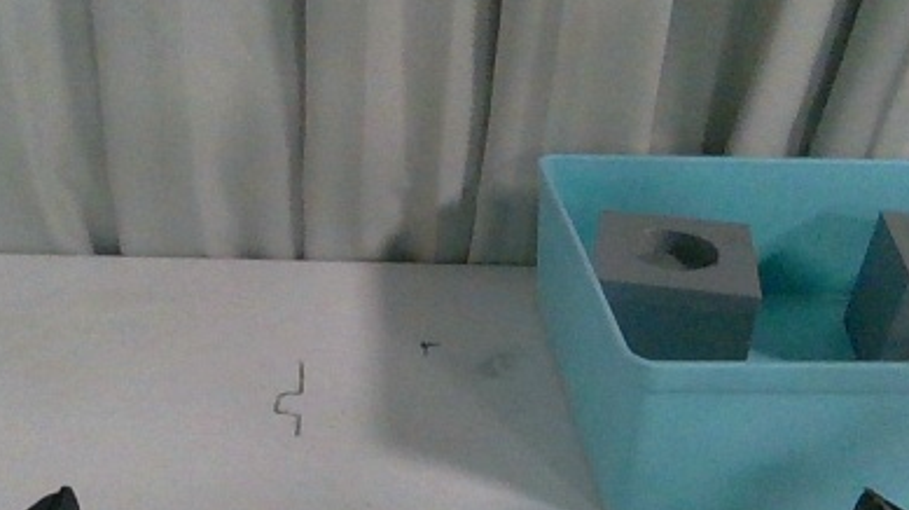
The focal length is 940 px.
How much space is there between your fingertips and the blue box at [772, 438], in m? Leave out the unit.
0.370
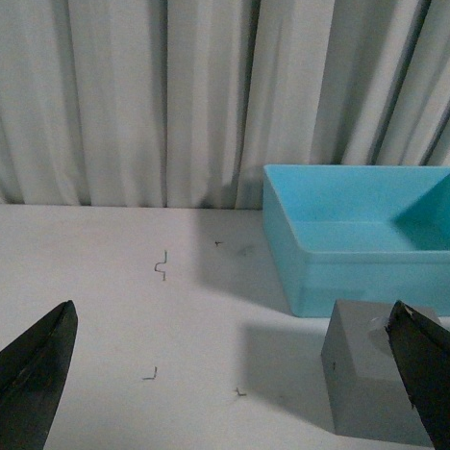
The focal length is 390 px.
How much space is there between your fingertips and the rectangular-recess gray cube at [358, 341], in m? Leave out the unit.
0.268
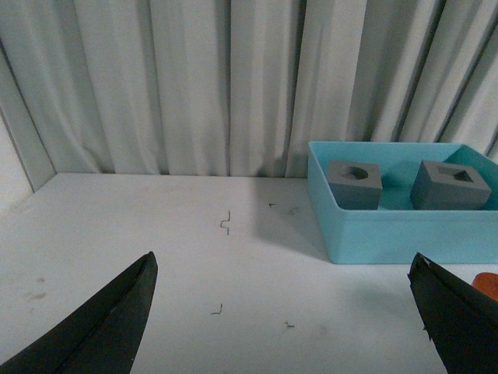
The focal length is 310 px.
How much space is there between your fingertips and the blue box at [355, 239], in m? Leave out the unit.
0.357
